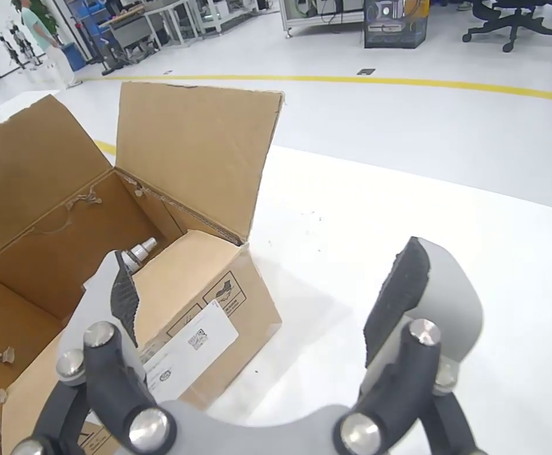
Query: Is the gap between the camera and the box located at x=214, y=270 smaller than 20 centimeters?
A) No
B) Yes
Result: A
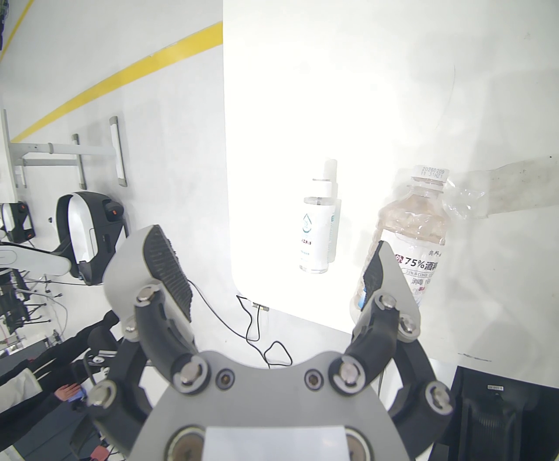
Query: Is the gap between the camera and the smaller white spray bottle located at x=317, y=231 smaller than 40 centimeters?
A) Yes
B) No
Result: A
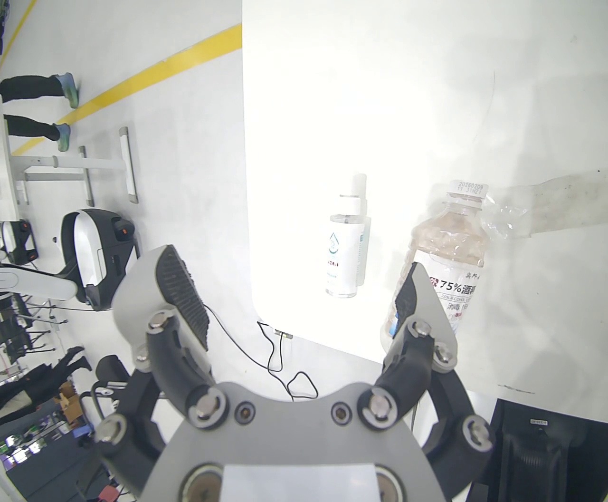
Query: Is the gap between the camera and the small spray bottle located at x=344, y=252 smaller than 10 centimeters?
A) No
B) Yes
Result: A
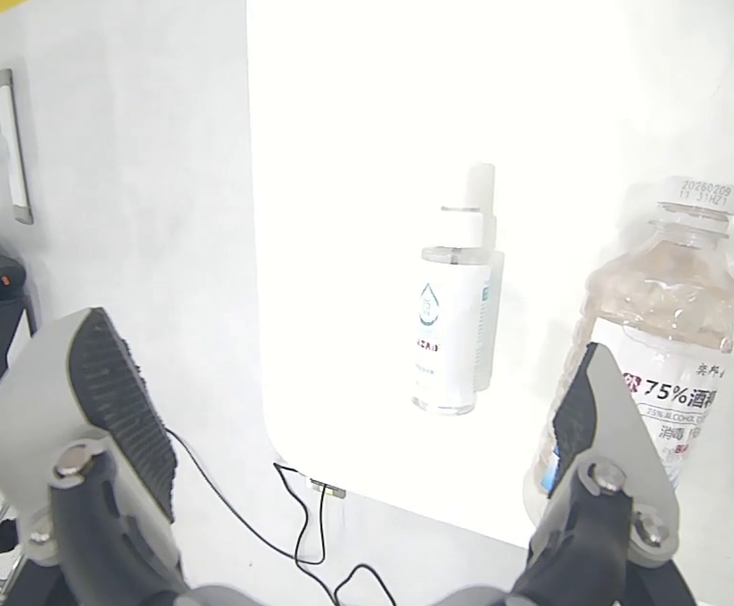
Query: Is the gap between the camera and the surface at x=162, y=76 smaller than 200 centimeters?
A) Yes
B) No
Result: A
